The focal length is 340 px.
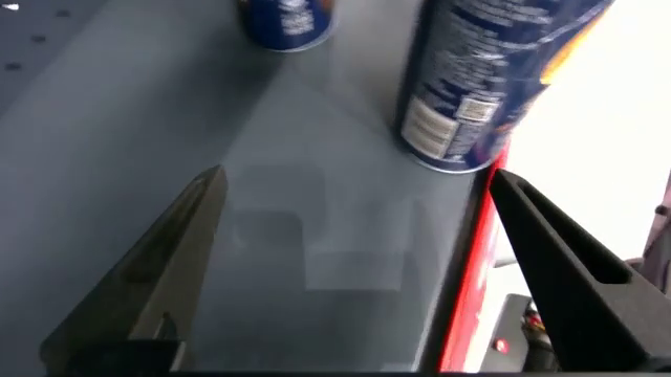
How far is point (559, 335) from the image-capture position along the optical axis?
88mm

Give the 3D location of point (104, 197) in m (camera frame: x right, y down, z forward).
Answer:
(-0.132, 0.002, 0.195)

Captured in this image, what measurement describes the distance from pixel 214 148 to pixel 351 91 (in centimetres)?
9.1

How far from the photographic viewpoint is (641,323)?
70mm

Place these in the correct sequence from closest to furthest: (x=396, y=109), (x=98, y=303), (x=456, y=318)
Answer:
(x=98, y=303) → (x=456, y=318) → (x=396, y=109)

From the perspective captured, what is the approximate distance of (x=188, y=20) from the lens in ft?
0.809

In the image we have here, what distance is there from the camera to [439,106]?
14.7 cm

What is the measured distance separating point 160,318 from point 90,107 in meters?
0.208

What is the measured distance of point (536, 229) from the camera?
99 mm

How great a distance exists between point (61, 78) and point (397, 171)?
0.771ft

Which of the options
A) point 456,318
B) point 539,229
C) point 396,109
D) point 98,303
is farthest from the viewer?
point 396,109

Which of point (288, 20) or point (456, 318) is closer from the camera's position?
point (456, 318)

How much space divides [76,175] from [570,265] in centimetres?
24.4

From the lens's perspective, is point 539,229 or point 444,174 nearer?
point 539,229

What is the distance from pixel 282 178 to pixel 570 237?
13.9 cm

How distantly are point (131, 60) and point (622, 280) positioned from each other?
11.19 inches

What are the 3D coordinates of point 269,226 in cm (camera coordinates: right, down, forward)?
(-3.5, 1.7, 18.2)

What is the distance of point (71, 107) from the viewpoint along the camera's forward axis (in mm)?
222

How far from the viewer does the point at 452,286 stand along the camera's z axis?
170mm

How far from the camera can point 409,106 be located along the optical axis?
16.8 cm

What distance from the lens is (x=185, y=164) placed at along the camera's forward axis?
200 mm

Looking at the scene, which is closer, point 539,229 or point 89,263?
point 539,229

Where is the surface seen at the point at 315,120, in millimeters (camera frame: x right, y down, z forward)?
(-12, -44, 208)
